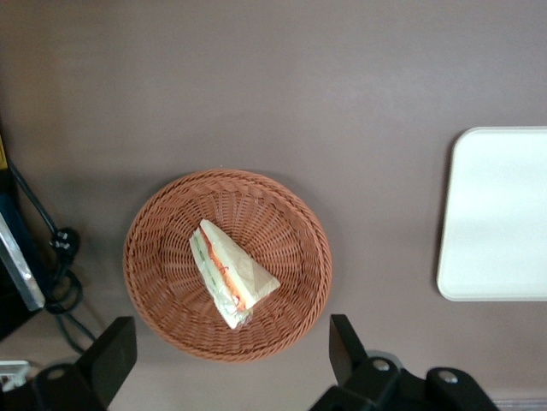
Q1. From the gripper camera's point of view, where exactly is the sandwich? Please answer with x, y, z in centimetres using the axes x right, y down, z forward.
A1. (-4.9, 8.9, 41.1)

